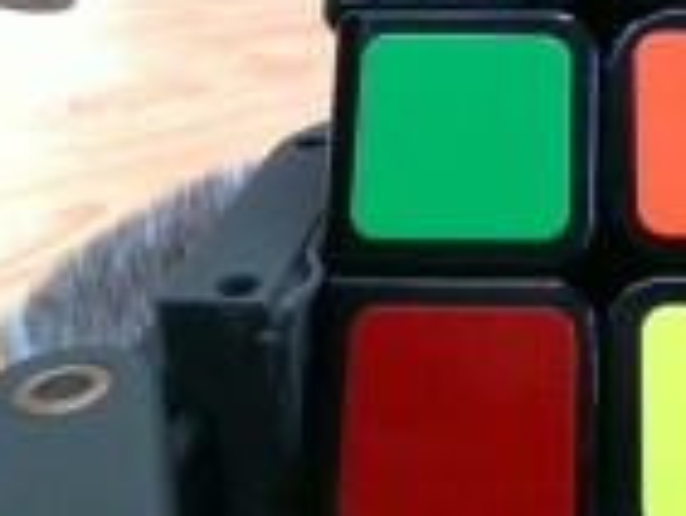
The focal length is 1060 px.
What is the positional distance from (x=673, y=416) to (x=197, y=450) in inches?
1.32

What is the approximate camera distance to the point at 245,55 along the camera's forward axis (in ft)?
1.635

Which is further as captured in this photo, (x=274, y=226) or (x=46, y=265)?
(x=46, y=265)

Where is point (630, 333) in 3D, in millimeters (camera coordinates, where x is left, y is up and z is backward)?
(-21, -6, -77)

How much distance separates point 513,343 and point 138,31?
435 mm

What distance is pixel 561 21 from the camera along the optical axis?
83 millimetres

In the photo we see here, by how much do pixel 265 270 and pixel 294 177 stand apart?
0.018 metres

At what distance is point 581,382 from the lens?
7.8cm

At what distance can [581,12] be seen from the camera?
0.279 feet

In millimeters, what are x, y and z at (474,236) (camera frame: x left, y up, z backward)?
(-10, 2, -82)

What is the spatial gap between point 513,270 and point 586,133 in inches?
0.48

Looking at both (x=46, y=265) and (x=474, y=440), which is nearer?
(x=474, y=440)

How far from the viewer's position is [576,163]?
0.265 feet

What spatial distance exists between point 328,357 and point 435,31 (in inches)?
1.08

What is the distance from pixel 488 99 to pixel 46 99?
14.01 inches

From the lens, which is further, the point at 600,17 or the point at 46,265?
the point at 46,265

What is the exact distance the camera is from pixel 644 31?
0.266 feet

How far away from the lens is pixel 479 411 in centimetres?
8.0

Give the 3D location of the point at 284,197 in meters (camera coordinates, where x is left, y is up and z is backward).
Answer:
(0.005, 0.005, -0.094)

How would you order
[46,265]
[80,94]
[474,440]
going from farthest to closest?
1. [80,94]
2. [46,265]
3. [474,440]

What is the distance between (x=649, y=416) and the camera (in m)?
0.076

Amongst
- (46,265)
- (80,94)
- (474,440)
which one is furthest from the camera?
(80,94)

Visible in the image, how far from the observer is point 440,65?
0.280 feet
